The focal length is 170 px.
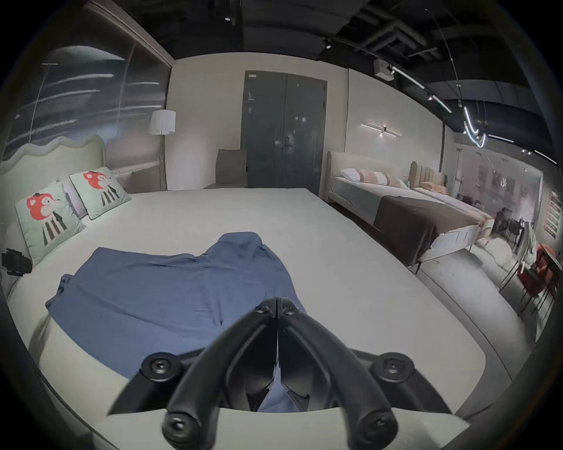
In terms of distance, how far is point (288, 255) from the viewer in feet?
1.520

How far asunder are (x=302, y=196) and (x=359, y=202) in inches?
49.18

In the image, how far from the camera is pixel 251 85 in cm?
212.5

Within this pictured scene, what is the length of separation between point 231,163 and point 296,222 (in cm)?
150.1

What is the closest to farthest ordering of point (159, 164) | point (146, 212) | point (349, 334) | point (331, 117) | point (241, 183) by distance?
point (349, 334), point (146, 212), point (241, 183), point (159, 164), point (331, 117)

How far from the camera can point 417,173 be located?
308.1cm

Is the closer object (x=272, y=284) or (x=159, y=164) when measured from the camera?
(x=272, y=284)

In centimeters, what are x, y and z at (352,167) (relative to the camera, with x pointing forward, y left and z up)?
(271.6, -126.6, 106.0)

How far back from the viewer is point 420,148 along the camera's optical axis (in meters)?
2.961

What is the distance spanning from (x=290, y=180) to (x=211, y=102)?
1.984 m

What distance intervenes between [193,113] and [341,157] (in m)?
2.680

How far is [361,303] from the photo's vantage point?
0.301 metres

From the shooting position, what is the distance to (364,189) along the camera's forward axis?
1.892m

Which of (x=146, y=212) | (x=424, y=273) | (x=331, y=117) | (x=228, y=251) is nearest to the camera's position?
(x=228, y=251)

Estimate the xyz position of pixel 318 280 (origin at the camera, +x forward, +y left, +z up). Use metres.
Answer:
(0.369, -0.085, -0.128)

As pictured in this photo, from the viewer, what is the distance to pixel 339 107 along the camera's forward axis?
97.16 inches

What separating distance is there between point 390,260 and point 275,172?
2.645 metres

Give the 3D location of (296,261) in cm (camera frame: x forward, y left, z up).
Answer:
(43.6, -4.1, -9.5)

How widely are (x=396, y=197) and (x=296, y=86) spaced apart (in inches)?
96.24

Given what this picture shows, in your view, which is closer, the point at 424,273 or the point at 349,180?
the point at 424,273

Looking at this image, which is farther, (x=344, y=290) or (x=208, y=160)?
(x=208, y=160)

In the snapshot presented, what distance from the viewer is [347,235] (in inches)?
23.58

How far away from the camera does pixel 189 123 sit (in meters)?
2.174
